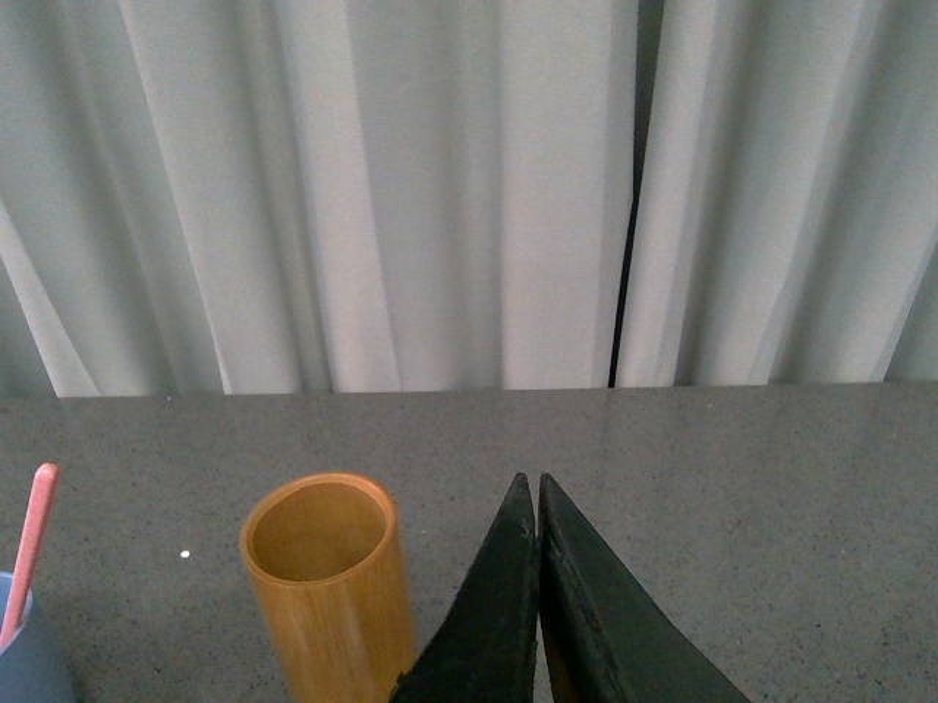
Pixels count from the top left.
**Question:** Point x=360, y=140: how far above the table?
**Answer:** 10.8 inches

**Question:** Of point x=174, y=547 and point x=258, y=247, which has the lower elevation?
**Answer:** point x=174, y=547

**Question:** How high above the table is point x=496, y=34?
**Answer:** 14.0 inches

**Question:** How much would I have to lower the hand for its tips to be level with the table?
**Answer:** 11.2 inches

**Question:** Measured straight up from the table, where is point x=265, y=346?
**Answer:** 2.5 inches

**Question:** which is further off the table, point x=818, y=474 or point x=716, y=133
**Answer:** point x=716, y=133

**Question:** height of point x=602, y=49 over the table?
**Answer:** 13.5 inches

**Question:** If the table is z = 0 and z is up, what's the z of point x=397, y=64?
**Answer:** 13.2 inches

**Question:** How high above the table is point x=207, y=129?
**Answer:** 11.3 inches

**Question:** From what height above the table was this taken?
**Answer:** 13.9 inches

